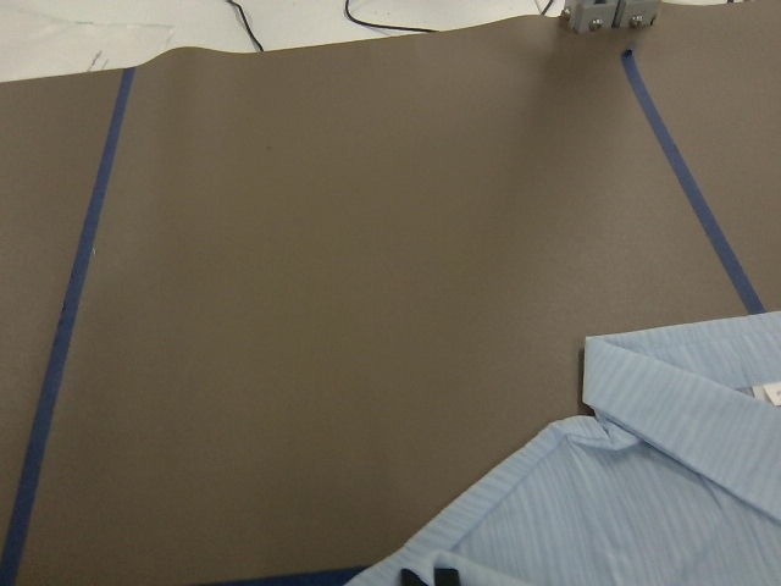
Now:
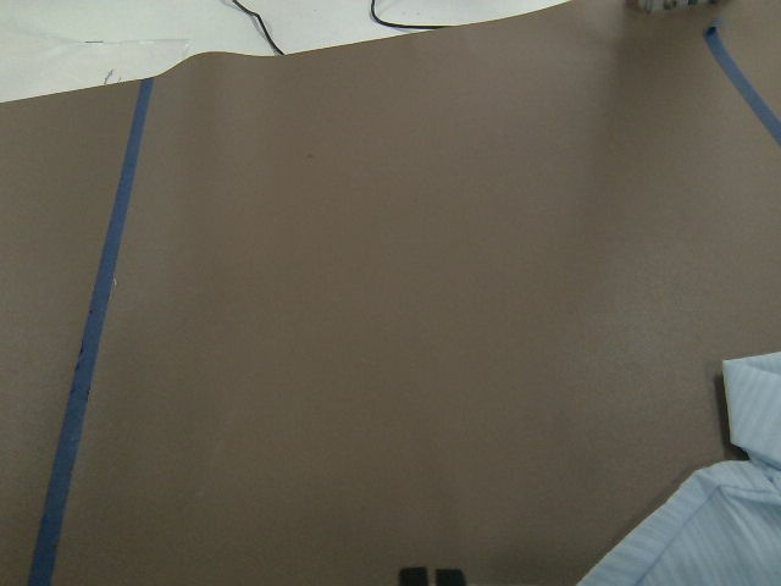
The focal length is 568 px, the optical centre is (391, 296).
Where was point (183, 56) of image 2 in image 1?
[165, 46]
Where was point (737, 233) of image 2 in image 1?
[620, 234]
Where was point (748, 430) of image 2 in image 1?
[595, 392]
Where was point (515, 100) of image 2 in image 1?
[453, 108]
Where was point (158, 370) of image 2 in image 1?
[128, 328]
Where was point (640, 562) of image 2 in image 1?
[498, 491]
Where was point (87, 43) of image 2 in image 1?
[76, 24]
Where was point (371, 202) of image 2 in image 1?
[319, 192]
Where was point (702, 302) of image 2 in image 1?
[581, 289]
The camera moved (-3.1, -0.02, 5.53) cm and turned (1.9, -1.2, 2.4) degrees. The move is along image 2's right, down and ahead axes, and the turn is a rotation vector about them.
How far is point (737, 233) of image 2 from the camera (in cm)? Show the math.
In image 1: (620, 234)
Lens distortion: small
Corrected for the turn = (620, 234) rotated by (-1.9, 1.2, -2.4) degrees = (631, 243)
Parallax in x = 631 − 737 = -106 px
Pixels from centre = 631 − 391 = 240 px
Depth = (focal length × move right − pixels from centre × move ahead) / parallax = (568 × (-3.1) − 240 × 5.53) / (-106) = (-1760.8 − 1327.2) / (-106) = -3088 / (-106) = 29.1 cm
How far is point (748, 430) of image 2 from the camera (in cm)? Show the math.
In image 1: (595, 392)
Lens distortion: small
Corrected for the turn = (595, 392) rotated by (-1.9, 1.2, -2.4) degrees = (614, 403)
Parallax in x = 614 − 748 = -134 px
Pixels from centre = 614 − 391 = 223 px
Depth = (focal length × move right − pixels from centre × move ahead) / parallax = (568 × (-3.1) − 223 × 5.53) / (-134) = (-1760.8 − 1233.19) / (-134) = -2993.99 / (-134) = 22.3 cm
